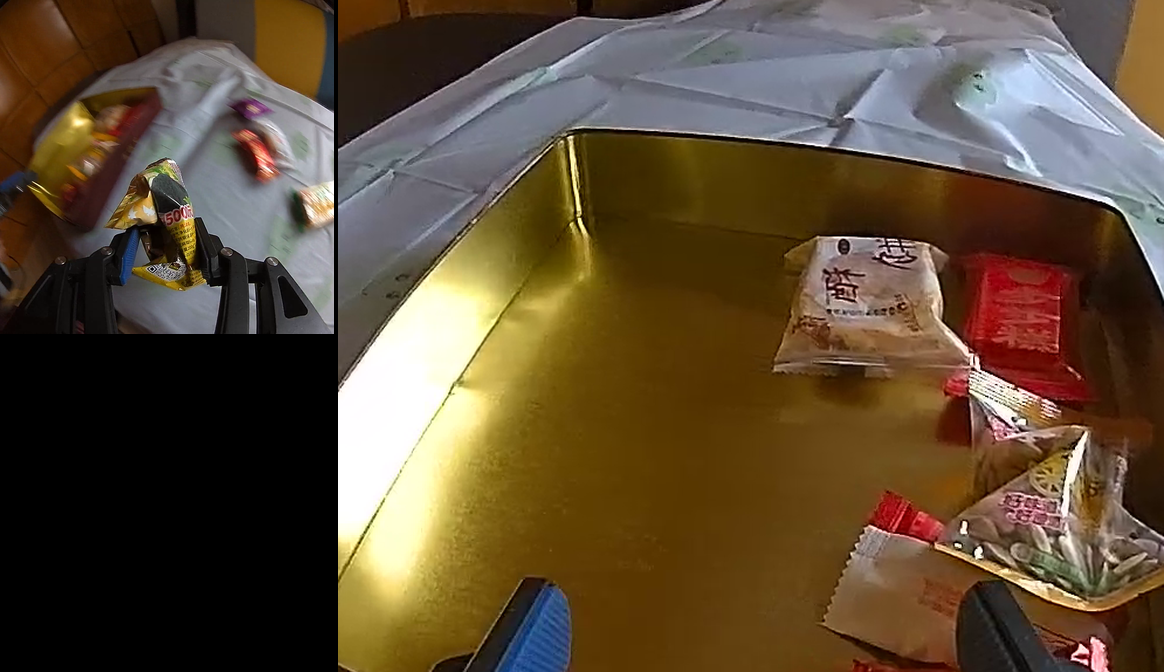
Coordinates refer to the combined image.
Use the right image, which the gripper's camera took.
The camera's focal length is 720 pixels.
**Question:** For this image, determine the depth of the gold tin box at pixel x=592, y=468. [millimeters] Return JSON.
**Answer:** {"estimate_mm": 249}

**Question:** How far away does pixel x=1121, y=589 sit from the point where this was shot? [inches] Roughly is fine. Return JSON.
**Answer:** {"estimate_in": 7}

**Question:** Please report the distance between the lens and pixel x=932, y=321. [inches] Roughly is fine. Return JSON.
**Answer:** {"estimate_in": 11}

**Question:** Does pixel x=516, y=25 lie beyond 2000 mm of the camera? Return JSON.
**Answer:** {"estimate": false}

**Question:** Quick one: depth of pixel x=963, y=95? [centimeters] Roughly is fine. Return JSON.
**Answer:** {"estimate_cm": 48}

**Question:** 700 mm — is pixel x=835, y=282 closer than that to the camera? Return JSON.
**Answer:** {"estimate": true}

